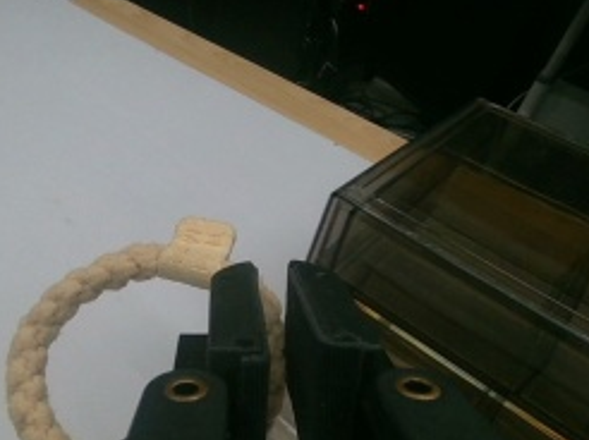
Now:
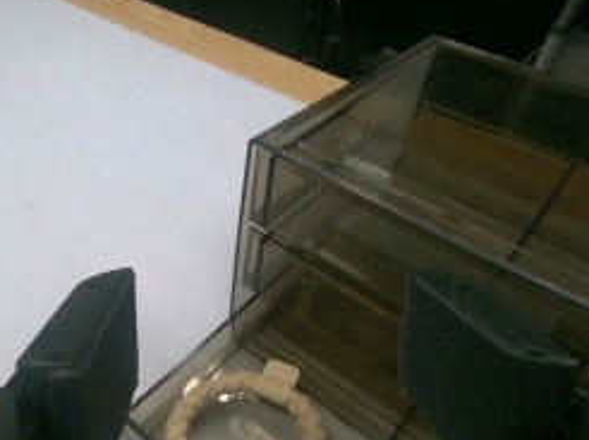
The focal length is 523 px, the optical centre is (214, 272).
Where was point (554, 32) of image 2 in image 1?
[539, 80]
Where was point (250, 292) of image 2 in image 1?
hidden
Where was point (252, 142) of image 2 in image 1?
[334, 195]
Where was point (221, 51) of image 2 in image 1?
[244, 78]
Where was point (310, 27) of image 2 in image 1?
[307, 52]
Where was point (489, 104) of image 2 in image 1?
[527, 166]
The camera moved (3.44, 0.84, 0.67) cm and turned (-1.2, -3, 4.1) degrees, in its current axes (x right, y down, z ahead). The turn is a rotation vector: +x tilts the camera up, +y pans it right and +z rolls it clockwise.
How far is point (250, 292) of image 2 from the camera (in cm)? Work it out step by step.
Same point in image 1: hidden, so can't triangulate
Depth by eye ≈ 20.8 cm
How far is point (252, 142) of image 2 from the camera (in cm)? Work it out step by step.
Same point in image 1: (334, 195)
Lens distortion: small
Corrected for the turn = (334, 195) rotated by (1.2, 3, -4.1) degrees = (357, 173)
Parallax in x = 357 − 252 = 105 px
Pixels from centre = 357 − 214 = 143 px
Depth = (focal length × move right − pixels from centre × move ahead) / parallax = (523 × 3.44 − 143 × 0.67) / 105 = (1799.12 − 95.81) / 105 = 1703.31 / 105 = 16.2 cm
